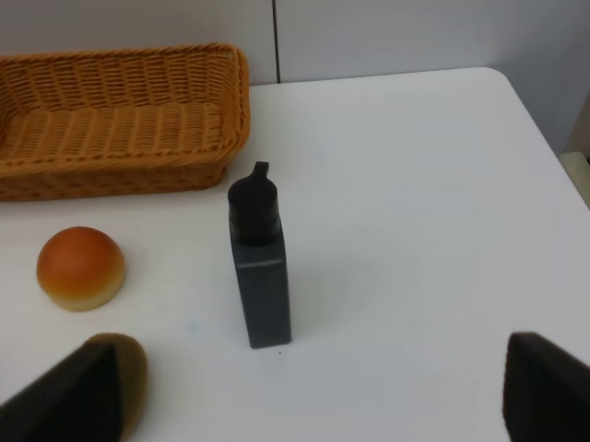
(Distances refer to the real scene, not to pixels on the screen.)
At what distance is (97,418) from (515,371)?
0.077 meters

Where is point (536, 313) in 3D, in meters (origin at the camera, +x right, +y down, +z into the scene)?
(0.189, 0.072, 0.449)

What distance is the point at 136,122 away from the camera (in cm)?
63.6

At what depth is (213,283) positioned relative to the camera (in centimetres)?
47.7

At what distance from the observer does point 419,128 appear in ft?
2.038

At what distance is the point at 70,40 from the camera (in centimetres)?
63.5

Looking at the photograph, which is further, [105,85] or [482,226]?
[105,85]

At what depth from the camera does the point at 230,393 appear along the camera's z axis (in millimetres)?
407

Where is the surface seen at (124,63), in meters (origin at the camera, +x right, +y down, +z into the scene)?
(-0.193, -0.178, 0.632)

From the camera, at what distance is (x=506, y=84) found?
67.7 cm

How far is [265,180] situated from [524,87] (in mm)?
513

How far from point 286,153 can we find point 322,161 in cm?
4.1

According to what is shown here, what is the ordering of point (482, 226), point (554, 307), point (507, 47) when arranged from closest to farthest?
1. point (554, 307)
2. point (482, 226)
3. point (507, 47)

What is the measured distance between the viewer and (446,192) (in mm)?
549

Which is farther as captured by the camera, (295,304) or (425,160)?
(425,160)

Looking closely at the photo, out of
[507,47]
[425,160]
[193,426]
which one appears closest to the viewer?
[193,426]

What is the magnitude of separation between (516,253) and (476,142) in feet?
0.516

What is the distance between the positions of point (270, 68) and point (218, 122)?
10.8cm

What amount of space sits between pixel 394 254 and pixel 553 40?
389 millimetres

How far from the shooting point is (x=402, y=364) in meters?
0.420

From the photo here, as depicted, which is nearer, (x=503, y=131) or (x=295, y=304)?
(x=295, y=304)

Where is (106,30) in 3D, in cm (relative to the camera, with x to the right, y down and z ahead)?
(-21.3, -21.4, 63.1)

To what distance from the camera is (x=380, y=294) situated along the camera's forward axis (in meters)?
0.465
